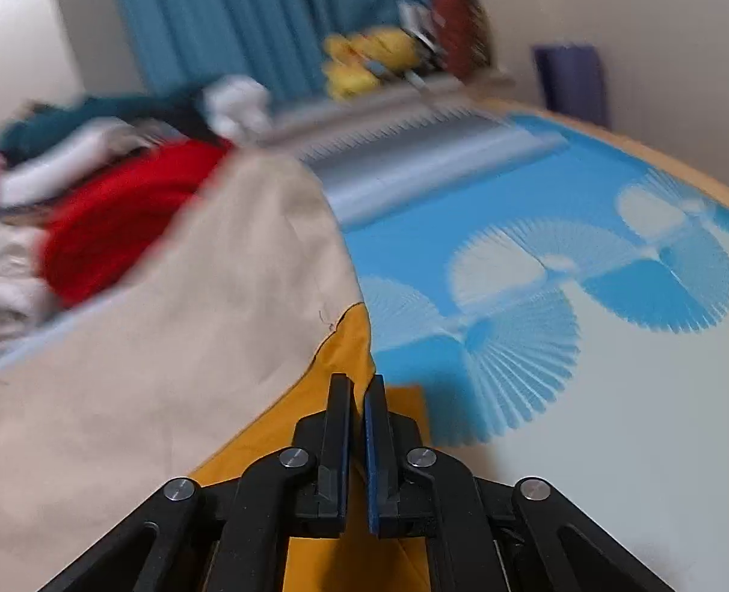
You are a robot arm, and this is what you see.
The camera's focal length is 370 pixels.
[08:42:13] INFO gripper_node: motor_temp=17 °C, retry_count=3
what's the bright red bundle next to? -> it's next to some white and dark green fabrics in a heap on the left.
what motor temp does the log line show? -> 17 °C
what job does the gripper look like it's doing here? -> picking up or folding cloth
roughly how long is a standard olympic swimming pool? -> 50 metres
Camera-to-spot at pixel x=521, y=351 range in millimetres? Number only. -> 348
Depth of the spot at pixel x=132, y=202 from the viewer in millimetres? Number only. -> 642
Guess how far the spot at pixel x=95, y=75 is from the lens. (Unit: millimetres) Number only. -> 966
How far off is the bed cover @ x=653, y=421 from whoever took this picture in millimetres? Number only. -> 233
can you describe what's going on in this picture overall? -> a black two-fingered gripper is pinching a piece of cream and orange-yellow cloth above a surface covered in a blue and white fan-patterned fabric. behind it there's a heap of fabrics, including a bright red one, and a yellow plush-looking thing near a blue curtain. the background is a bit blurry.
